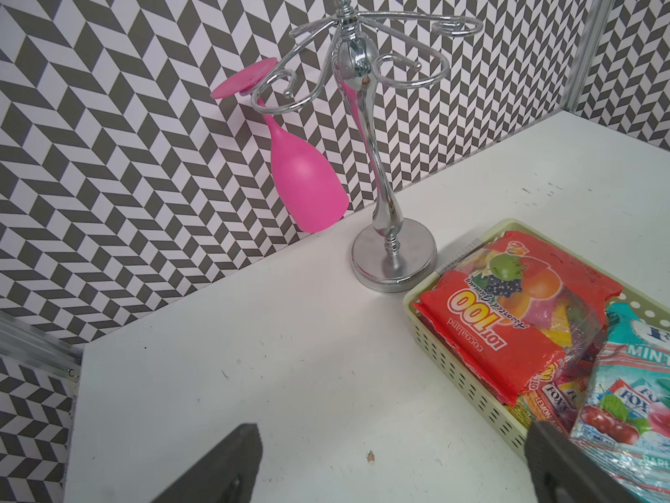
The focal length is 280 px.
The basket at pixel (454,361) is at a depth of two hundred seventy-eight millimetres.
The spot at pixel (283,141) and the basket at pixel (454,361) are three hundred millimetres apart.
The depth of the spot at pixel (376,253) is four hundred sixty-nine millimetres.
